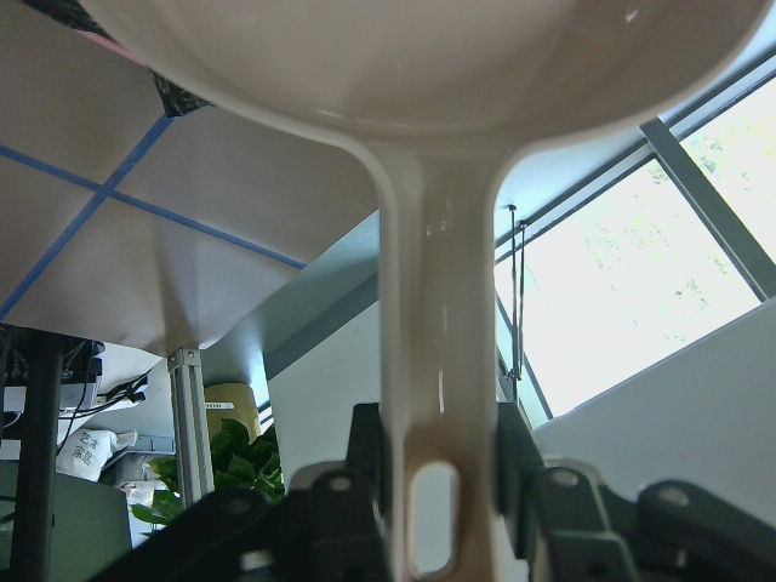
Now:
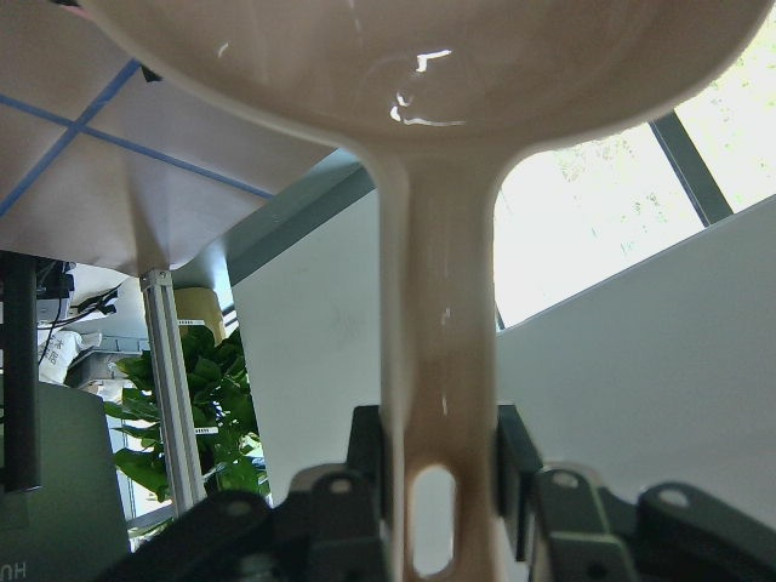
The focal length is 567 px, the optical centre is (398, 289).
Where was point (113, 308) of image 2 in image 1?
[142, 396]
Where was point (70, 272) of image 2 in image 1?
[99, 356]
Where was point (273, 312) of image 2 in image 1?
[309, 406]
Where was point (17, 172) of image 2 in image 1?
[44, 241]
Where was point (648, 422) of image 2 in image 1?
hidden
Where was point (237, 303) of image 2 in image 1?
[272, 399]
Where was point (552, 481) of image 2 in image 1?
on the gripper
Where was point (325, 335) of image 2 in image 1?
hidden
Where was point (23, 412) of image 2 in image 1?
[36, 504]
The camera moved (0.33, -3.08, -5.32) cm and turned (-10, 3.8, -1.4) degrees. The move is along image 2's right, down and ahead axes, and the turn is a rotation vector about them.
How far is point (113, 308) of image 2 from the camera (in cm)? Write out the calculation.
In image 1: (142, 396)
Lens distortion: small
Without the rotation = (142, 396) rotated by (10, -3.8, 1.4) degrees = (99, 291)
Disparity in y = 291 - 308 = -17 px
Pixels from centre = 291 - 289 = 2 px
Depth = (focal length * move down - pixels from centre * move ahead) / disparity = (567 * (-3.08) - 2 * (-5.32)) / (-17) = (-1746.36 - (-10.64)) / (-17) = -1735.72 / (-17) = 102.1 cm
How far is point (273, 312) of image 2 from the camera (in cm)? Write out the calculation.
In image 1: (309, 406)
Lens distortion: small
Without the rotation = (309, 406) rotated by (10, -3.8, 1.4) degrees = (270, 304)
Disparity in y = 304 - 312 = -8 px, too small to triangulate
Estimated depth ≈ 207.3 cm
